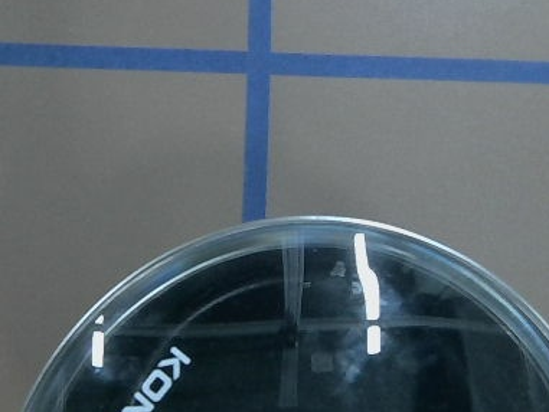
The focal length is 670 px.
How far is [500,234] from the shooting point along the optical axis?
0.949ft

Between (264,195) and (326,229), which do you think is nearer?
(326,229)

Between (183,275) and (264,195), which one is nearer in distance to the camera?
(183,275)

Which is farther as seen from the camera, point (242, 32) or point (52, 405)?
point (242, 32)

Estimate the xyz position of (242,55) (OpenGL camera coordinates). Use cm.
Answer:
(-1.4, 6.6, -29.7)

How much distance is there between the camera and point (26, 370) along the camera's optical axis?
279mm

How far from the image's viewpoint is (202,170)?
0.953 ft

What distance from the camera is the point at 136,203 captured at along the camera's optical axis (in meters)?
0.29

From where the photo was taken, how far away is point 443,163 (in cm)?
29.3

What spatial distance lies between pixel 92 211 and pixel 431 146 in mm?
149

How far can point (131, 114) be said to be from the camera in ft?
0.96

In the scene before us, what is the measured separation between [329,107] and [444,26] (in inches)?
2.49

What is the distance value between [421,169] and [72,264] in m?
0.15

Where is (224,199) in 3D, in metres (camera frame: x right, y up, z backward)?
(-0.022, 0.003, -0.289)

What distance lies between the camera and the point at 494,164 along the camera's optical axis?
293 mm

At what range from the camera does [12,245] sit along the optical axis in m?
0.28

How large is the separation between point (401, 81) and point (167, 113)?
0.338 ft

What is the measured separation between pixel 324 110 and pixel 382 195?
0.04 metres

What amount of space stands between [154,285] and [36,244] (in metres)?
0.09

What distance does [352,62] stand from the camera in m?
0.30

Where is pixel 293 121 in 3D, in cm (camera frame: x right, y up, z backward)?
(0.8, 3.7, -29.4)
